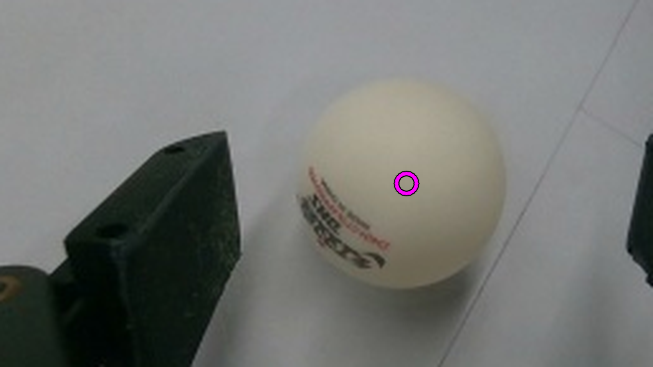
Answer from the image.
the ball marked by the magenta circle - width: 4 centimetres
